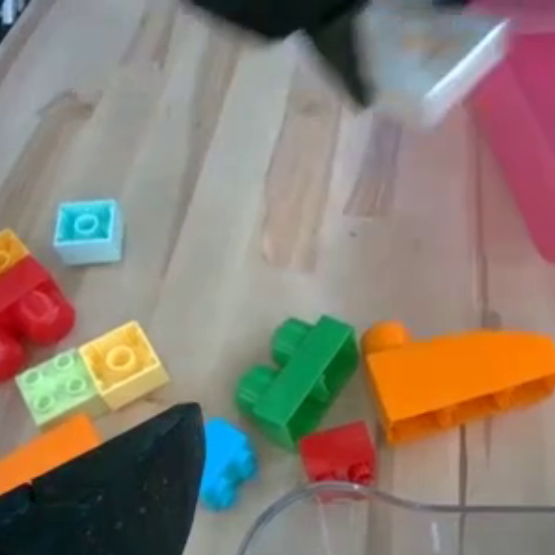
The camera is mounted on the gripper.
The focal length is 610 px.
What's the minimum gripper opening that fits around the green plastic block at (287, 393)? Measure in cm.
~4 cm
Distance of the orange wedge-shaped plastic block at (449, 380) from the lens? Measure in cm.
~30 cm
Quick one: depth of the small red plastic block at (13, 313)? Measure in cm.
~31 cm
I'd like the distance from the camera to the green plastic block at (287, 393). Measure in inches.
~11 in
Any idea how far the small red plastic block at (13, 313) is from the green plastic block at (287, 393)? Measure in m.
~0.15 m
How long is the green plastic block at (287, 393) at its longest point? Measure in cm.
~7 cm
